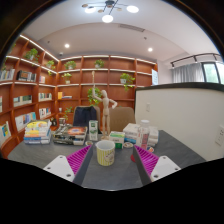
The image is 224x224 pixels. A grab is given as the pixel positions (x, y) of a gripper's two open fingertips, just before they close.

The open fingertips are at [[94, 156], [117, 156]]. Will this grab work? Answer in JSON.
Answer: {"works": false, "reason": "slips"}

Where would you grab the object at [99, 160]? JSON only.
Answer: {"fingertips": [[95, 150], [116, 150]]}

